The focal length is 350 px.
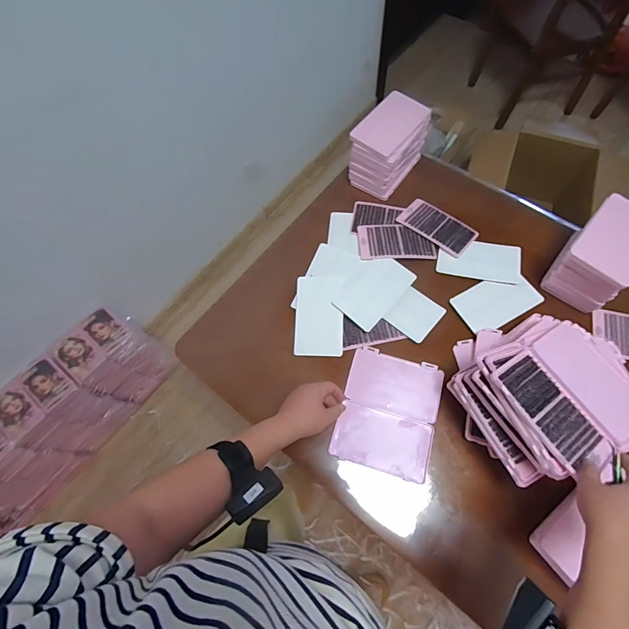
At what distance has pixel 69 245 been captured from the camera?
1.10 metres

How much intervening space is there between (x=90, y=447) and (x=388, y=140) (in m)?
1.57

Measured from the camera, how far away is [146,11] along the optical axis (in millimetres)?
1164

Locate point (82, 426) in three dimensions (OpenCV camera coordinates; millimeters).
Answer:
(-871, 421, 1330)

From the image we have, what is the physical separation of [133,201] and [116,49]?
0.49 m

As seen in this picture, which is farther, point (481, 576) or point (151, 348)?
point (151, 348)

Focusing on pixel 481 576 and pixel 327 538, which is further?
pixel 327 538

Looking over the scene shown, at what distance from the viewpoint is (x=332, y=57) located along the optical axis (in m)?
1.76

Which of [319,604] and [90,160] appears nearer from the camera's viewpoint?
[319,604]

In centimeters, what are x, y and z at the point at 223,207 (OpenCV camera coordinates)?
(-43.0, -50.3, 167.1)

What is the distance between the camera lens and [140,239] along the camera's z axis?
53.85 inches

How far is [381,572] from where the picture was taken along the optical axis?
1255 mm

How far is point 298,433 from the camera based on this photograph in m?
0.54

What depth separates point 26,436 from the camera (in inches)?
44.43

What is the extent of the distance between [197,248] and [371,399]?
4.116 ft

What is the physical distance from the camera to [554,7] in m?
2.01

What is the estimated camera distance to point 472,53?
87.16 inches

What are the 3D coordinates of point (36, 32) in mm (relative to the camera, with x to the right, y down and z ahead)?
(-719, -729, 918)

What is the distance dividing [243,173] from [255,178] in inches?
3.37

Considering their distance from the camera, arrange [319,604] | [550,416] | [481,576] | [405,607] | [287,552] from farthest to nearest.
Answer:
[405,607]
[481,576]
[550,416]
[287,552]
[319,604]

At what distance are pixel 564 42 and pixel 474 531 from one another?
254.5 cm

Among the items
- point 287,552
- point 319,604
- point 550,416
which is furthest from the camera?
point 550,416

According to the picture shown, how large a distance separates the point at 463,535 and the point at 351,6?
2104mm
